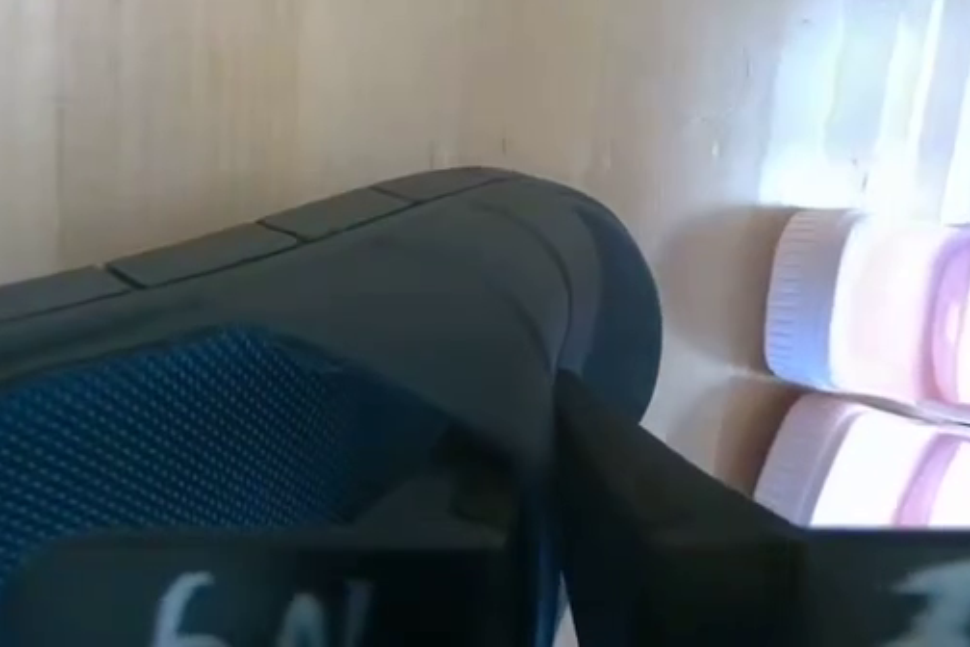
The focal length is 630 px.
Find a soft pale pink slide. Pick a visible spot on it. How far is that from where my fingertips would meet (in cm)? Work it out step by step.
Where the fingertips would meet: pixel (535, 406), depth ≈ 10.9 cm
Soft pale pink slide: pixel (901, 326), depth ≈ 26.1 cm
Ahead = object depth − fingertip depth = 26.1 − 10.9 = 15.2 cm
Right of the fingertips ≈ 17.0 cm
Down from the fingertips ≈ -0.7 cm
Distance = √(ahead² + right² + down²) = √(15.2² + 17.0² + (-0.7)²) = 22.8 cm
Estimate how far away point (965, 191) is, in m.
0.379
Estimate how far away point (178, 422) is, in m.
0.088
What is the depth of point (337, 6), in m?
0.148
